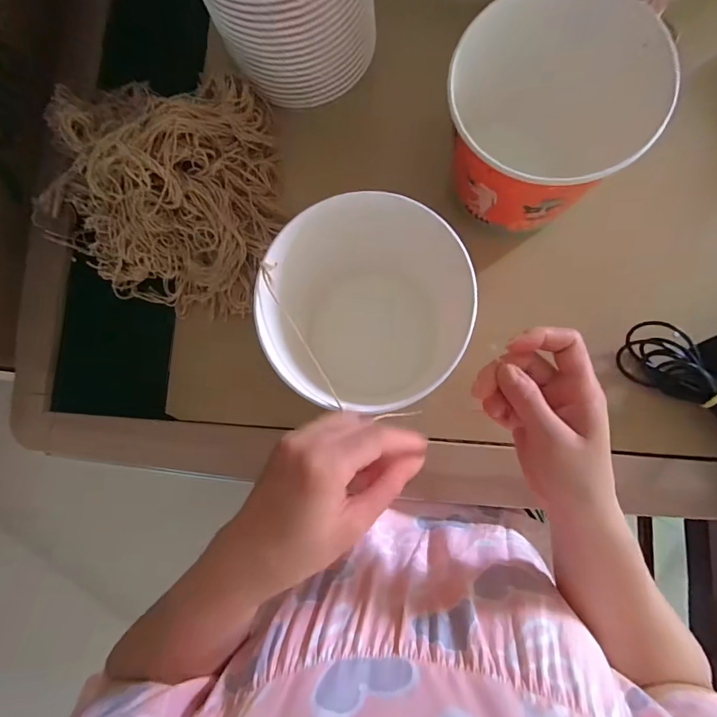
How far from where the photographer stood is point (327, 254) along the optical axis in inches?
14.47

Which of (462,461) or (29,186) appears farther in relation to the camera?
(29,186)

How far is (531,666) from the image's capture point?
251 mm

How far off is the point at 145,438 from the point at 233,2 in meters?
0.467

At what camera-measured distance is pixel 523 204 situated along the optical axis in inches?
14.19

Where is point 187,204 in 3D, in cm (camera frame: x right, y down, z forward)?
(-16.6, -15.0, 40.9)

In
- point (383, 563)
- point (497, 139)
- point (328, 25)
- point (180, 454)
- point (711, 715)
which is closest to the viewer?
point (711, 715)

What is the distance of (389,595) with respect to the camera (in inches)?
12.35

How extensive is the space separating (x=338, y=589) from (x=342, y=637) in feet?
0.127

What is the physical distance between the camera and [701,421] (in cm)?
37.7

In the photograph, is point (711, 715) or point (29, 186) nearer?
point (711, 715)

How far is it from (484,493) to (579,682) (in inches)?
9.11

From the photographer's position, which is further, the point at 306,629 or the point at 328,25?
the point at 328,25

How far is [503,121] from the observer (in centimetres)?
43.6

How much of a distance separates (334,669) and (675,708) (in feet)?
0.697

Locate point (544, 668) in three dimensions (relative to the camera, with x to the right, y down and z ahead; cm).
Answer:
(11.1, 18.4, 25.0)

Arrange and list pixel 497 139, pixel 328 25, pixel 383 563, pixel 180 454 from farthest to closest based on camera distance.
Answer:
pixel 180 454
pixel 497 139
pixel 328 25
pixel 383 563

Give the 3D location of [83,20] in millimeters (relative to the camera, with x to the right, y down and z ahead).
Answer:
(-357, -438, 546)

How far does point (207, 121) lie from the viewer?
0.417 meters

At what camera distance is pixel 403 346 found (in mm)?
440

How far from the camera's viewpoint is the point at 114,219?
42.3 centimetres

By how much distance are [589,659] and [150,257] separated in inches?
19.48

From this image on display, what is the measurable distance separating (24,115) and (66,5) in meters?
0.147
